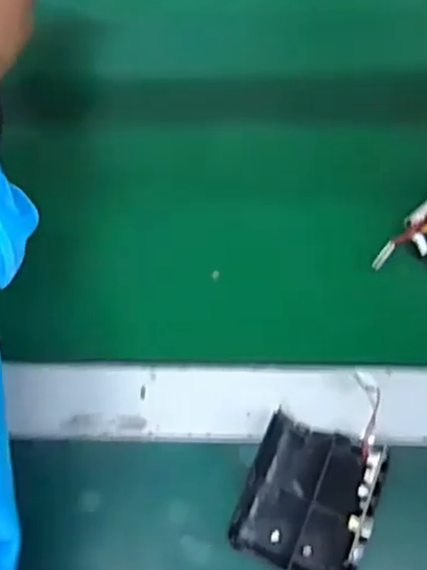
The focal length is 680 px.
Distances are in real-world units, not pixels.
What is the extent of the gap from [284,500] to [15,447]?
6.23 inches

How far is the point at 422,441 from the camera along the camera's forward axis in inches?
15.79

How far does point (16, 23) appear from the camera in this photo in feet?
1.32

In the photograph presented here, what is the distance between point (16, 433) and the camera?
0.40 meters

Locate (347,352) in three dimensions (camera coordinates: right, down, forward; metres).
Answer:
(0.183, 0.093, 0.944)

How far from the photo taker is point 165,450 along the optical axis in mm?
403

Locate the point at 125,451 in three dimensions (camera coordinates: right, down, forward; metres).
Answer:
(-0.052, 0.099, 0.406)

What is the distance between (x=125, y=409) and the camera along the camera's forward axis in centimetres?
40.7

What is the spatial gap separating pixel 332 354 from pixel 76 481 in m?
0.60

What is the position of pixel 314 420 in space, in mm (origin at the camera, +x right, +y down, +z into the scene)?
(60, 80, 406)

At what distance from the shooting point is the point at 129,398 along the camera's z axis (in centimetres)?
41.0

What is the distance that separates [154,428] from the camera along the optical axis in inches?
15.86

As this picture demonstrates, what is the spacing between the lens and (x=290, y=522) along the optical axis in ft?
1.23

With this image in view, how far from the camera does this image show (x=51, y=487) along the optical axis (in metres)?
0.40
